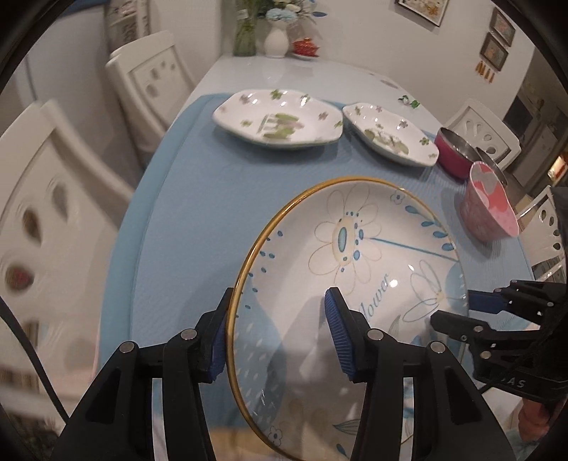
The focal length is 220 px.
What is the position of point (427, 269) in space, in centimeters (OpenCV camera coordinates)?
(11.7, 2.6, 14.3)

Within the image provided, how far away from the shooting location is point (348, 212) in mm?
137

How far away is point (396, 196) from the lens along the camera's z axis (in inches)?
5.47

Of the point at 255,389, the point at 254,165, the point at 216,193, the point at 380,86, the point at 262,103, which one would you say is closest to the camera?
the point at 255,389

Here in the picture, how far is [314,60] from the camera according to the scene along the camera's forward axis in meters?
0.637

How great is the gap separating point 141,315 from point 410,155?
0.428 m

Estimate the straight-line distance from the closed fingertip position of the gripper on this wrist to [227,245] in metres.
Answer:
0.079

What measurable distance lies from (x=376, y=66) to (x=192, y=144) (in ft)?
3.156

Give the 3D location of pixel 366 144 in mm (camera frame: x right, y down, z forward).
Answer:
(136, -148, 305)

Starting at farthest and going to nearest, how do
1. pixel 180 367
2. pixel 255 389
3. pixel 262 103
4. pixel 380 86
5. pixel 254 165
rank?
pixel 380 86 > pixel 262 103 > pixel 254 165 > pixel 255 389 > pixel 180 367

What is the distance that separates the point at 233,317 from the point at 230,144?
9.36 inches

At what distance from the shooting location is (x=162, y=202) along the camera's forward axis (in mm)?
201

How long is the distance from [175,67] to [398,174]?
2.021 feet

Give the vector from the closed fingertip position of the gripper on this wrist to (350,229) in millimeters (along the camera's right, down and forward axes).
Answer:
(46, -40, 8)

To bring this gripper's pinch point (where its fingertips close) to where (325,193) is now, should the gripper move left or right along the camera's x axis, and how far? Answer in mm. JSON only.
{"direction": "right", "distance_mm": 26}

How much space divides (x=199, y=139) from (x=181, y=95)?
35.4cm

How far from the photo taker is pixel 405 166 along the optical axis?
11.62 inches

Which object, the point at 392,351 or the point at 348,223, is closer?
the point at 392,351

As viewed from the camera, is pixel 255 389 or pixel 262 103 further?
pixel 262 103

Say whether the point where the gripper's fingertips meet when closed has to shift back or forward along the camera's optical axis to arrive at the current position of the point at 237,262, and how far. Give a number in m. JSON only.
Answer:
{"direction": "forward", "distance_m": 0.050}

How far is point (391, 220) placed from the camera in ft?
0.476

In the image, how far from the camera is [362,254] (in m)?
0.138

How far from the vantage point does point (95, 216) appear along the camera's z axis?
0.722 feet

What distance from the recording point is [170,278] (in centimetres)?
16.4

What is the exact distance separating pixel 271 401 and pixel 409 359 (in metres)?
0.073

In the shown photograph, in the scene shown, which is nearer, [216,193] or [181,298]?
[181,298]

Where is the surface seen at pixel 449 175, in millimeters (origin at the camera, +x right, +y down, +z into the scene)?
(328, -121, 317)
